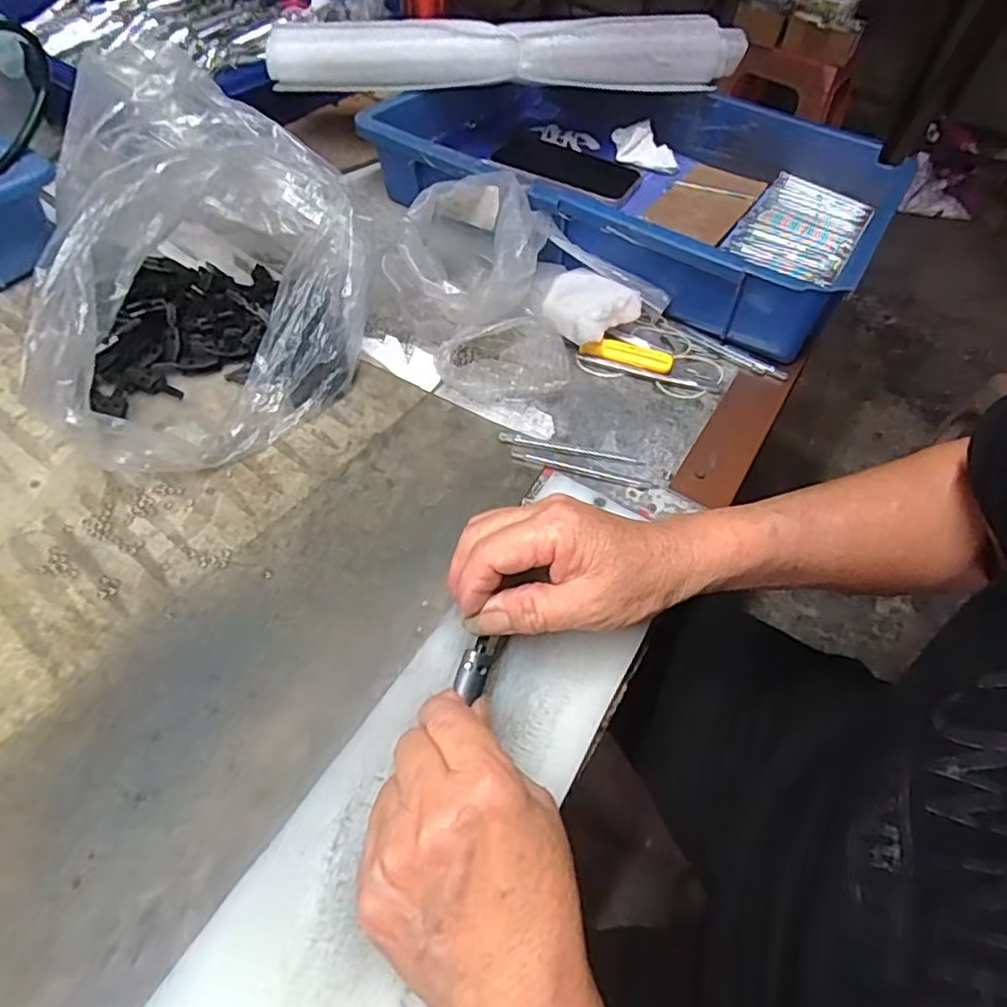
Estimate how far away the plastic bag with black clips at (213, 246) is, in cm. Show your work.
Edge pixels: (171, 44), (171, 474)
Real span ≈ 28.0 cm
Apparent span = 474 - 44 = 430 px
Focal length ≈ 650 px
Distance = focal length * real span / apparent span = 650 * 28.0 / 430 = 42.3 cm
